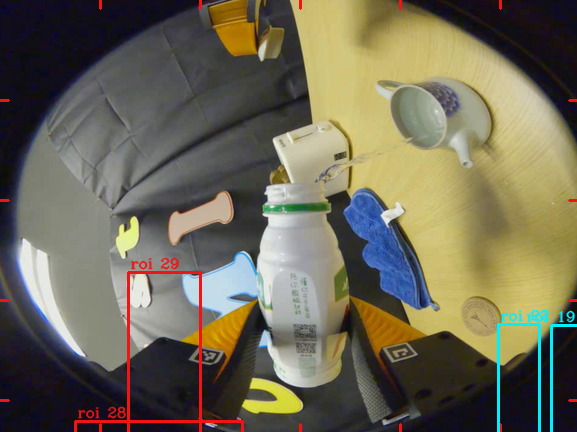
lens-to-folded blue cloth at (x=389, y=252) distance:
323 millimetres.
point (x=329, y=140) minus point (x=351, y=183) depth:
-123 millimetres.
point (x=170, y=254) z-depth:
618 millimetres.
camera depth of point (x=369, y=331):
80 millimetres.
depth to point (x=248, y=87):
514 millimetres.
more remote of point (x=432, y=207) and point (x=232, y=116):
Point (x=232, y=116).
